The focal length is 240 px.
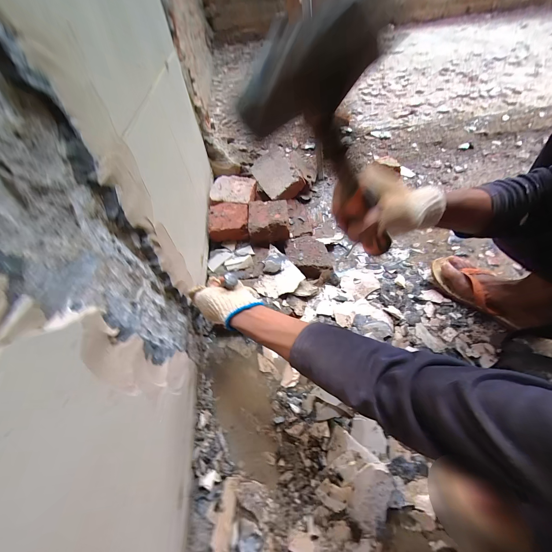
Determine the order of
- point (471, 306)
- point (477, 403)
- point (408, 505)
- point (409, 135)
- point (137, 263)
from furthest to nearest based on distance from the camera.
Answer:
point (409, 135) > point (471, 306) > point (408, 505) > point (137, 263) > point (477, 403)

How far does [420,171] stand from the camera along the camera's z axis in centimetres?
81.7

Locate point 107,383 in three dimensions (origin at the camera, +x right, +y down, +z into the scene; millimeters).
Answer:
(-153, 98, 219)

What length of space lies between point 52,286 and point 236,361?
0.37 m

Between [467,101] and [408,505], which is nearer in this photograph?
[408,505]

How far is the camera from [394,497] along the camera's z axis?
346 mm

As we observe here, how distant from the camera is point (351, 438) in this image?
387mm

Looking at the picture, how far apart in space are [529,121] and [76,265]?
1411 mm

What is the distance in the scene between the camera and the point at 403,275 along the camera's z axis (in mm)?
593

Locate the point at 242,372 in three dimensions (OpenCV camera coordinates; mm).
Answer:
(-70, 200, 497)

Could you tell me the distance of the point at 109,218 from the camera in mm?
274

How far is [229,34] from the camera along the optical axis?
1.59 meters

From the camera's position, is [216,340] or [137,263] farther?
[216,340]

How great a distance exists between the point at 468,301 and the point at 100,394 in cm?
65.8

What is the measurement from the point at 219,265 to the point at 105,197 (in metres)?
0.34

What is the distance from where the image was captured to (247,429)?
434 mm

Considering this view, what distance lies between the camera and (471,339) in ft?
1.60

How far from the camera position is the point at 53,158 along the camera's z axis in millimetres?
215

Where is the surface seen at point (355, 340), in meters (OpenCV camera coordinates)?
(0.095, 0.077, 0.287)

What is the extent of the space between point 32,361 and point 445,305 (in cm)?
66.0

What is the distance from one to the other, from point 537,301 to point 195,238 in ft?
2.35

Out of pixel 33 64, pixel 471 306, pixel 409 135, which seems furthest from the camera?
pixel 409 135
